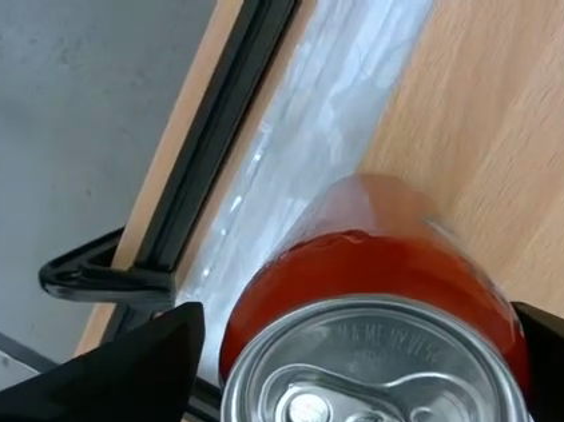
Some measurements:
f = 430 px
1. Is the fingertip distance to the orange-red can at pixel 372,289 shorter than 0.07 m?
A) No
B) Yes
B
